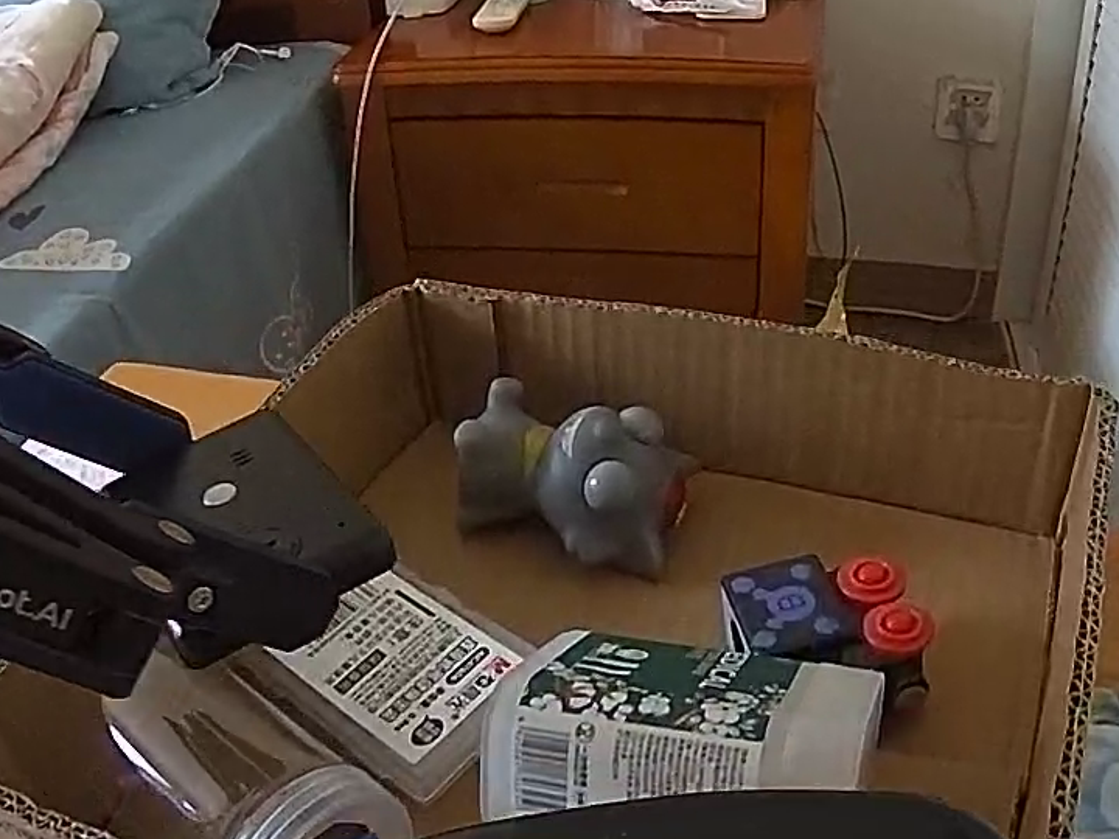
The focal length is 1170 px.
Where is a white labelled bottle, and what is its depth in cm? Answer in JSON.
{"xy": [676, 729], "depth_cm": 24.2}
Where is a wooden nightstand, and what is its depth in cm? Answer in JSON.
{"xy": [599, 139], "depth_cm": 105.5}
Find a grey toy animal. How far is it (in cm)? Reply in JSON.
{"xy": [583, 480], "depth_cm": 35.3}
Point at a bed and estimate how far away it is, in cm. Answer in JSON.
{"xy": [188, 194], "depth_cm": 86.3}
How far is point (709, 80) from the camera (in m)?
0.999
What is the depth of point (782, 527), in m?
0.392
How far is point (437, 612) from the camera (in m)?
0.330
